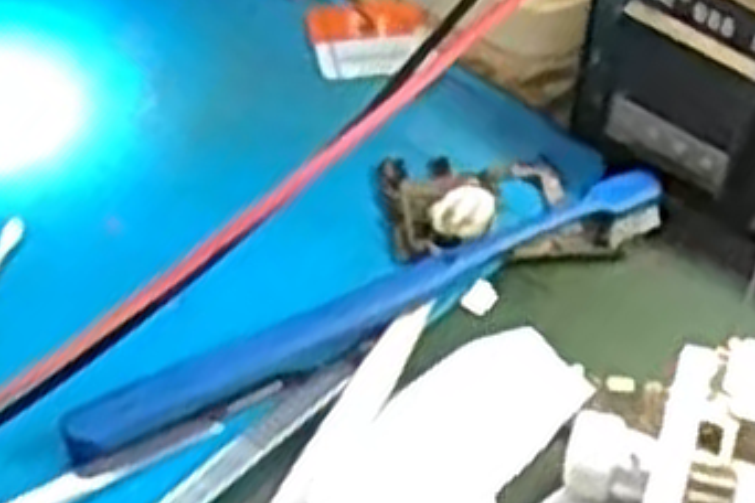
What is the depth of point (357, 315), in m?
0.436
